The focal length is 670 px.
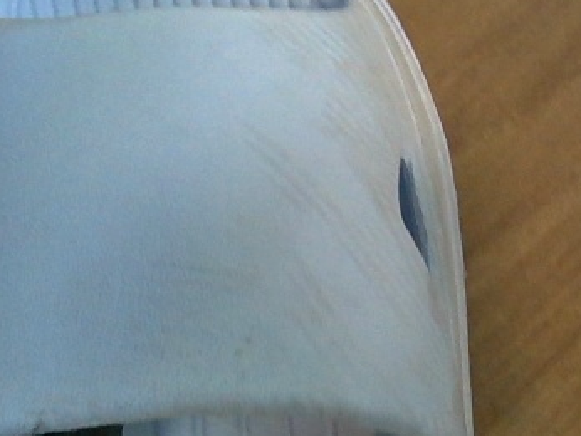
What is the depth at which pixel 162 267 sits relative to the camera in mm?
86

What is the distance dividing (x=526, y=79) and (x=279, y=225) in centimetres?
9.6

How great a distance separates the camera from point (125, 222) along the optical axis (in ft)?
0.291

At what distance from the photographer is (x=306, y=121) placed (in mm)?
101

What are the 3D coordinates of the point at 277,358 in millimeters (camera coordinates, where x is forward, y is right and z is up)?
(84, -1, -18)

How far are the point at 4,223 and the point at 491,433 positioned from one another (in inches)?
4.01

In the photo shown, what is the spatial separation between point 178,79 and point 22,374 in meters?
0.045

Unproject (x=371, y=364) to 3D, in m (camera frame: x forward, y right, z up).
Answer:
(0.088, 0.011, -0.020)

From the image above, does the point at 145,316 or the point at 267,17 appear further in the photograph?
the point at 267,17

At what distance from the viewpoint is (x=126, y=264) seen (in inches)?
3.41

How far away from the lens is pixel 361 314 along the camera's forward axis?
89 mm

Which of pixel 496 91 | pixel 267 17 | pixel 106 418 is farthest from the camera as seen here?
pixel 496 91

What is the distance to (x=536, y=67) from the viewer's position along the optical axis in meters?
0.159

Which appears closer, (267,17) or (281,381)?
(281,381)

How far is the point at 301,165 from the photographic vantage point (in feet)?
0.315

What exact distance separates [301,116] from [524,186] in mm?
73

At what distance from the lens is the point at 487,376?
14.0 centimetres

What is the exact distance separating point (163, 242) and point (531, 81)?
0.108m

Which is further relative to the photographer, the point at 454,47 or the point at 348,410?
the point at 454,47

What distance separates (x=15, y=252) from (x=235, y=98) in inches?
1.44

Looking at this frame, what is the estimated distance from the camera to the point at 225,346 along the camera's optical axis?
0.083m

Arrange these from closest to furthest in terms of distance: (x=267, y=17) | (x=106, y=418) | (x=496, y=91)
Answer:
1. (x=106, y=418)
2. (x=267, y=17)
3. (x=496, y=91)

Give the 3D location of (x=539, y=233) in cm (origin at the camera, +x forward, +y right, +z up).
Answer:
(14.8, 5.7, -0.4)
